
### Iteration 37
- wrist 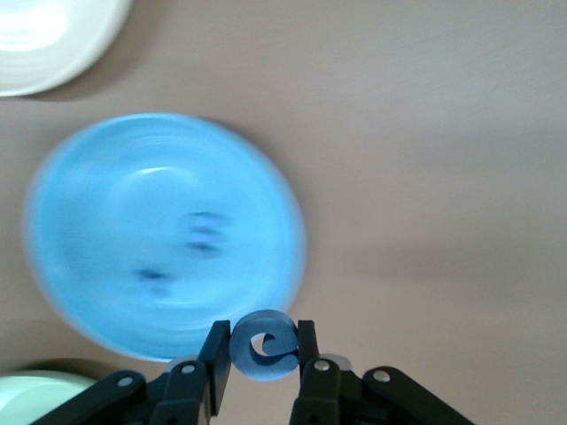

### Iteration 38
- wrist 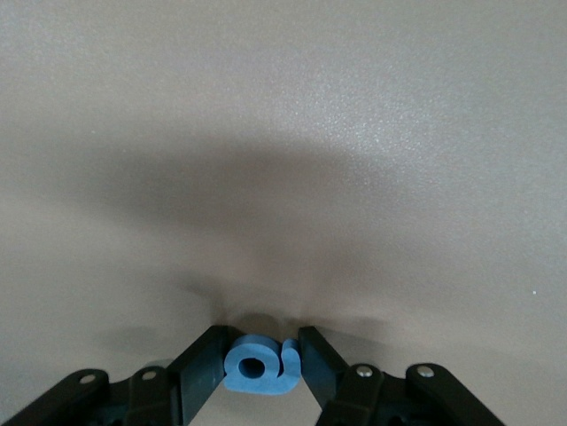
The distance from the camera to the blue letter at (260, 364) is 14.6cm.
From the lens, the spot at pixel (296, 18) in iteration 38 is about 12.4cm away.
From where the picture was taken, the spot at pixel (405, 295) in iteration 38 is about 14.1cm away.
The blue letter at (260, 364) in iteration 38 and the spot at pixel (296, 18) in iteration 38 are 13.8cm apart.
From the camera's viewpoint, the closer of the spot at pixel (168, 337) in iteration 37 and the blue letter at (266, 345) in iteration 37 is the blue letter at (266, 345) in iteration 37.
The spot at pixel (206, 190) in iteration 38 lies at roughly 13.6cm from the camera.
